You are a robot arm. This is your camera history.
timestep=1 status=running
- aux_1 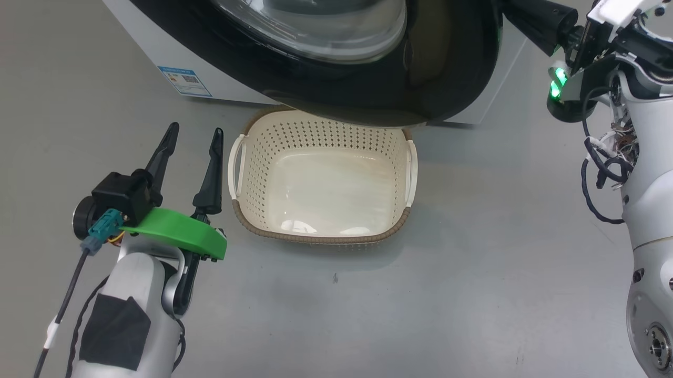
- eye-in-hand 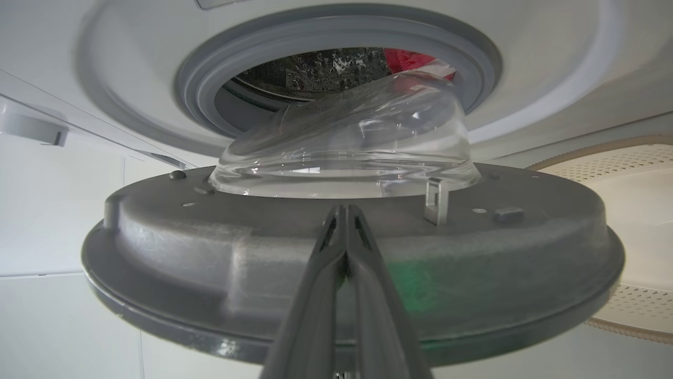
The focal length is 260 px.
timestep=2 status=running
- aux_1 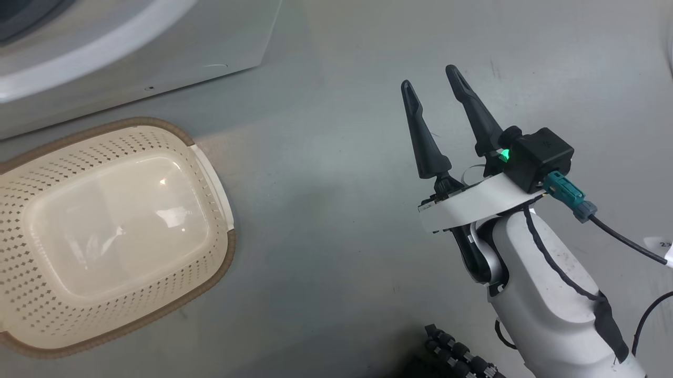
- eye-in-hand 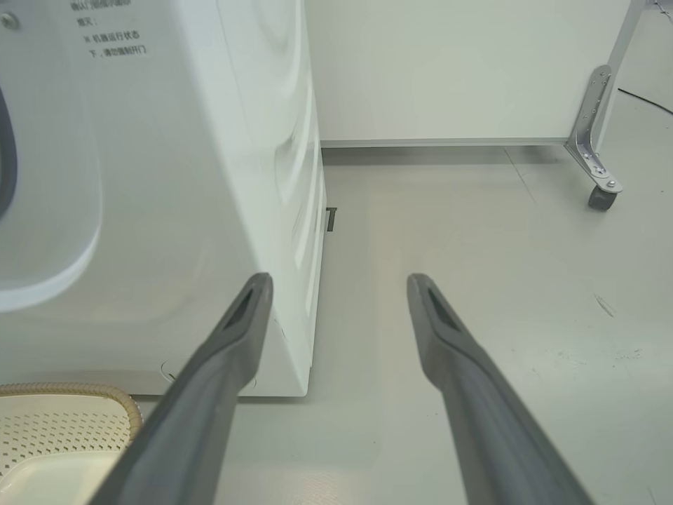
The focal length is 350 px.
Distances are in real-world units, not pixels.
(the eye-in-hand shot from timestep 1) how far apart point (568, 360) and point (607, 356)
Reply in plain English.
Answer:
The segment joining point (568, 360) and point (607, 356) has a length of 6.9 cm.
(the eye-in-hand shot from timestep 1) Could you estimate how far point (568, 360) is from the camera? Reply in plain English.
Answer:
The depth of point (568, 360) is 43.3 cm.
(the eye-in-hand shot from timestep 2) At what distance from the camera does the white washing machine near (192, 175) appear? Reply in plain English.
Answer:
The range from the camera to the white washing machine near (192, 175) is 19.6 cm.
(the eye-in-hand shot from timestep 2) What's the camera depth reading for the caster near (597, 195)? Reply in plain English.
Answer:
The camera is separated from the caster near (597, 195) by 68.5 cm.
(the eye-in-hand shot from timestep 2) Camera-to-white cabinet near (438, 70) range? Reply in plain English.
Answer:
The white cabinet near (438, 70) sits 67.5 cm from the camera.
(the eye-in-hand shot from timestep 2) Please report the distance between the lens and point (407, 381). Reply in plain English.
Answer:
From where the picture was taken, point (407, 381) is about 46.4 cm away.
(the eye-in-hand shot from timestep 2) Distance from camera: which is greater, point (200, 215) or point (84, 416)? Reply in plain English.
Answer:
Of the two, point (200, 215) and point (84, 416), the farther is point (84, 416).
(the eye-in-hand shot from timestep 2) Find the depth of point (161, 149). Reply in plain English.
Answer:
The depth of point (161, 149) is 18.4 cm.
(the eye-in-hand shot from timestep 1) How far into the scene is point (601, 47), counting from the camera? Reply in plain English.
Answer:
The camera sees point (601, 47) at a depth of 13.9 cm.
